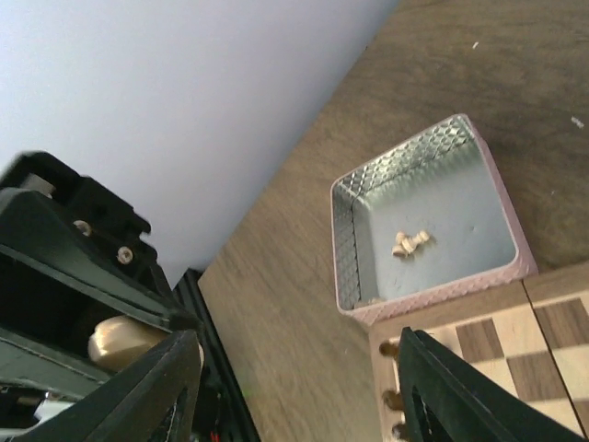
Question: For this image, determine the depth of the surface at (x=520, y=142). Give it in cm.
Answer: 35.3 centimetres

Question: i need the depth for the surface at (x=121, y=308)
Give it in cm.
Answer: 10.6 centimetres

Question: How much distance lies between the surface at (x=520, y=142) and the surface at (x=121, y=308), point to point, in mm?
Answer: 385 millimetres

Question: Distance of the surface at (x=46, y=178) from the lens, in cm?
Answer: 15.1 centimetres

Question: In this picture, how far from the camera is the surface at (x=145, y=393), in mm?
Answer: 63 millimetres

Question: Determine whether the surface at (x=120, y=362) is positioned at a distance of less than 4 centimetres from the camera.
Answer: no

